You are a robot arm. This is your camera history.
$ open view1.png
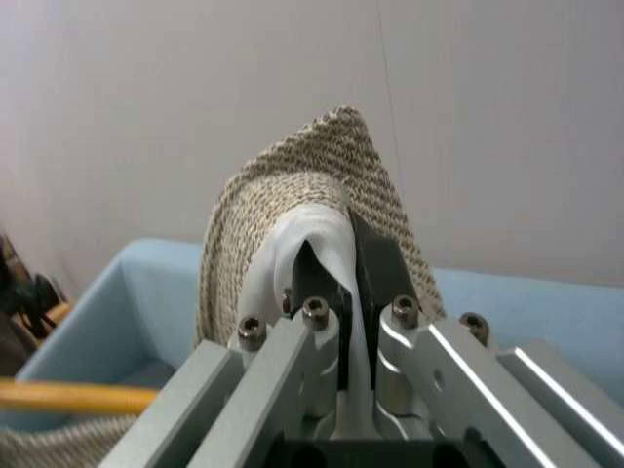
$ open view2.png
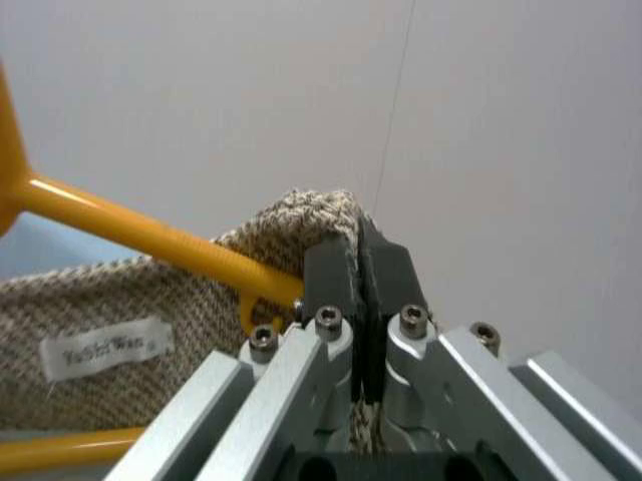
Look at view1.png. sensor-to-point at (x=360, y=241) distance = 12.0 cm
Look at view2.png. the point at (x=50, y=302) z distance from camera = 15.0 cm
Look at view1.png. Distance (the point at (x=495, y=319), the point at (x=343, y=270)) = 44.9 cm
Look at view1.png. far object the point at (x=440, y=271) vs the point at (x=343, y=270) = the point at (x=440, y=271)
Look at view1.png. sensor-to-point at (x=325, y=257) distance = 11.5 cm
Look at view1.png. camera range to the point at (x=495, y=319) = 46.6 cm
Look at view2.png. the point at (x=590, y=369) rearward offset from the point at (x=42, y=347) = 34.9 cm
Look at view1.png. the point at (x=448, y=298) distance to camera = 52.8 cm
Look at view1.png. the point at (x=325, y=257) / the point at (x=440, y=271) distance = 52.7 cm
